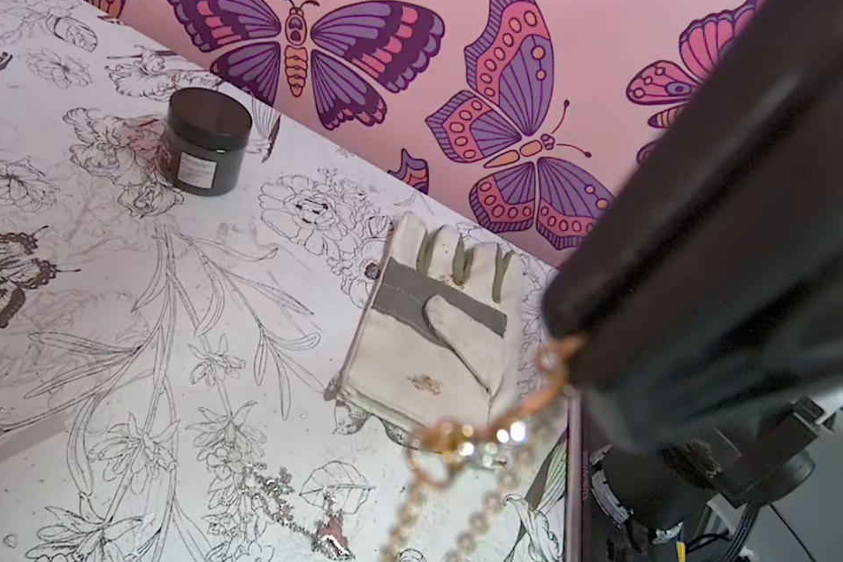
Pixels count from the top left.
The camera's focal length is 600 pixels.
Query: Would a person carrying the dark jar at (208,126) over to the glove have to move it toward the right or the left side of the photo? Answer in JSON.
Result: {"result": "right"}
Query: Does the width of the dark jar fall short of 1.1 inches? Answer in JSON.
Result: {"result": false}
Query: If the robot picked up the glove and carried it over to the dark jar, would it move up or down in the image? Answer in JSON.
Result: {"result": "up"}
